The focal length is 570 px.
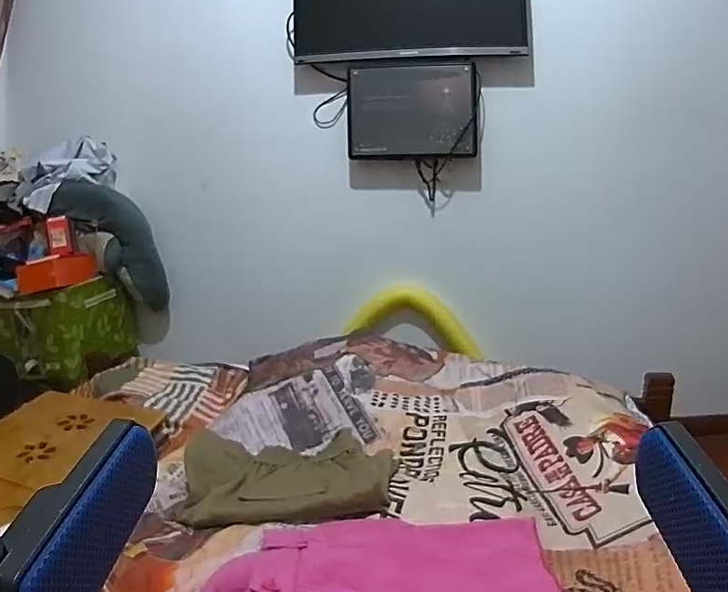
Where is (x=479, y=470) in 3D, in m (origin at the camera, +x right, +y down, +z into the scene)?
(0.166, 0.256, 0.797)

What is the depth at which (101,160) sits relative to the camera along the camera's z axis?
189.2 cm

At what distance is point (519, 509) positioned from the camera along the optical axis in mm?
660

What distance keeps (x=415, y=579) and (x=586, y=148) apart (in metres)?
1.481

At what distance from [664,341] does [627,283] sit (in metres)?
0.252

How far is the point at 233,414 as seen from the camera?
0.993m

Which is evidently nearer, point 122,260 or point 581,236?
point 581,236

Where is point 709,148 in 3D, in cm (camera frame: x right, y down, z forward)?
(110.8, -46.4, 155.3)

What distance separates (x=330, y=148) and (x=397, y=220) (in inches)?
12.45

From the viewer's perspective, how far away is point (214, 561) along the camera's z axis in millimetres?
565

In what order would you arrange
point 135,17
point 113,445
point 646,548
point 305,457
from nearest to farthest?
point 113,445 < point 646,548 < point 305,457 < point 135,17

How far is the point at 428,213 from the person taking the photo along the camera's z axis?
5.870ft

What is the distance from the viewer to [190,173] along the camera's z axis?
6.276ft

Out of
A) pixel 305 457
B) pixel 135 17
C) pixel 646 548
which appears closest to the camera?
pixel 646 548

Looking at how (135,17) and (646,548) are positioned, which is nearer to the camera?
(646,548)

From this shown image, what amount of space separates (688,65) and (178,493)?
180.5 cm

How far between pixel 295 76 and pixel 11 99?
1.311 metres

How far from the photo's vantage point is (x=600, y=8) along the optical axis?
1.523m

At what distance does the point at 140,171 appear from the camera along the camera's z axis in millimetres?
1948

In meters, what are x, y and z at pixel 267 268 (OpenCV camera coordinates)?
(-0.329, -0.092, 1.935)

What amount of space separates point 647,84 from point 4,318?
2227 mm

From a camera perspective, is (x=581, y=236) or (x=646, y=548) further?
(x=581, y=236)

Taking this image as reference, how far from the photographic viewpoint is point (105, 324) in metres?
1.834
